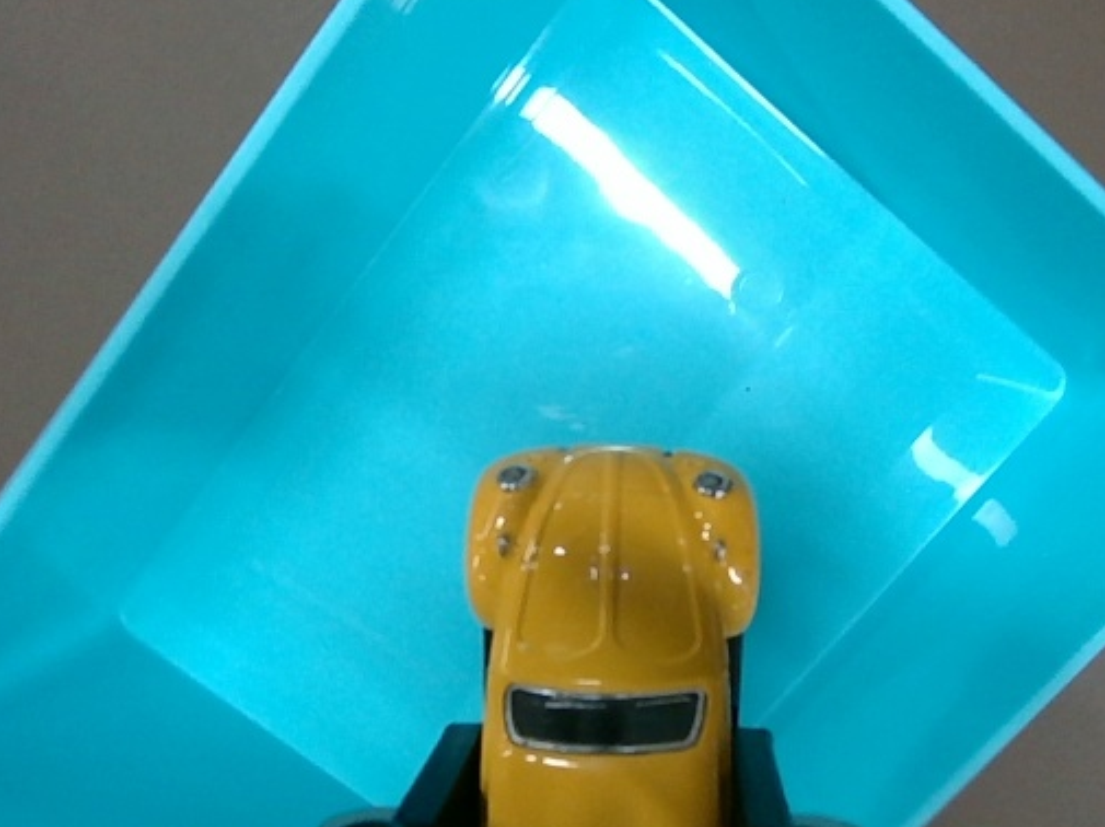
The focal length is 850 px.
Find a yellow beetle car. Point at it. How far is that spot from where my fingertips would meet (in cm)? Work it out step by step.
Where the fingertips would meet: at (605, 804), depth ≈ 16.4 cm
Yellow beetle car: at (611, 552), depth ≈ 13.4 cm
Forward = object depth − fingertip depth = 13.4 − 16.4 = -3.0 cm
Right of the fingertips ≈ 0.3 cm
Down from the fingertips ≈ -5.2 cm
Total distance = √(forward² + right² + down²) = √((-3.0)² + 0.3² + (-5.2)²) = 6.0 cm
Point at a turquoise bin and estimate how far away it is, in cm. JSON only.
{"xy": [692, 200], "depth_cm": 30.0}
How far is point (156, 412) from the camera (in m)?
0.245
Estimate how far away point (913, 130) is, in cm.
25.0
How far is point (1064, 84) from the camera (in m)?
0.290
